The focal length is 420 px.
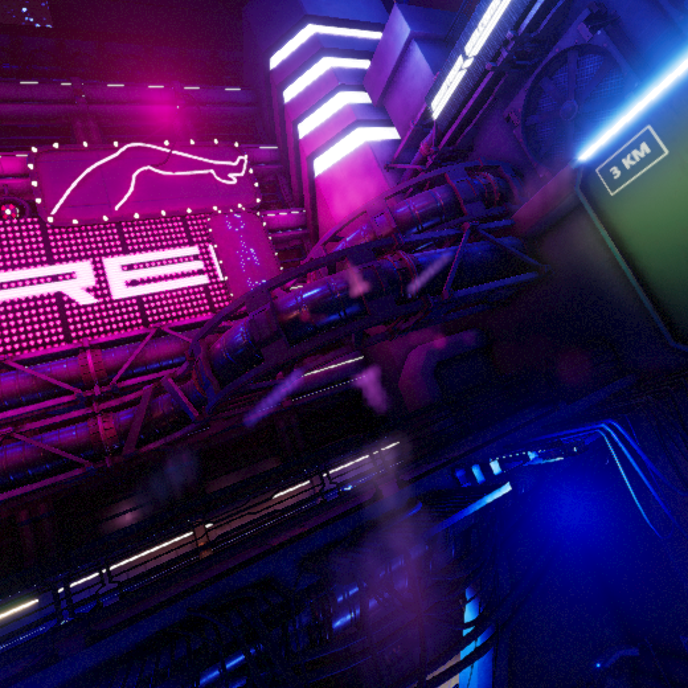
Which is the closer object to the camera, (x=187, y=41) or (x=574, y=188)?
(x=574, y=188)

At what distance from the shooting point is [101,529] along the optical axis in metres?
17.4

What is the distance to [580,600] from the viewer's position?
14068mm

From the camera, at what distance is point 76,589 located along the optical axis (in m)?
15.5

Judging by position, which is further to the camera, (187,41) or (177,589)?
(187,41)

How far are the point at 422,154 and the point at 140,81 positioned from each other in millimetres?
26460

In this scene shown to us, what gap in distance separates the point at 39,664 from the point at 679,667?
1651 cm

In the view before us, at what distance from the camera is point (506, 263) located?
1296cm

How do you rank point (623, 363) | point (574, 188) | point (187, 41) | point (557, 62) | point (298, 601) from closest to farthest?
point (298, 601) → point (574, 188) → point (623, 363) → point (557, 62) → point (187, 41)

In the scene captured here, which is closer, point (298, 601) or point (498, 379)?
point (298, 601)

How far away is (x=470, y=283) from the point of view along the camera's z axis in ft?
41.5

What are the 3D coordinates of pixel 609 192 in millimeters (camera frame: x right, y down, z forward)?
(6772, -3873, 10334)

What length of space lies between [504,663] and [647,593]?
5.13 m

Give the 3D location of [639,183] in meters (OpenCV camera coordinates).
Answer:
(7.09, -3.86, 9.67)

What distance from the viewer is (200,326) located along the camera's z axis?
20675mm

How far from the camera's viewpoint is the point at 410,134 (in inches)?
738

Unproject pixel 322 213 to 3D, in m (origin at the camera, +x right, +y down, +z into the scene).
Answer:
(-1.14, -7.07, 22.62)

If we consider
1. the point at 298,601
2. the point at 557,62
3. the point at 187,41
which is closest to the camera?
the point at 298,601

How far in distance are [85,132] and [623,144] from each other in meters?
25.3

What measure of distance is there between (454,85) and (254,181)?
1187cm

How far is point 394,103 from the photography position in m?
20.4

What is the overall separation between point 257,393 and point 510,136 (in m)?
14.0

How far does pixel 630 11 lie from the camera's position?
11826 mm
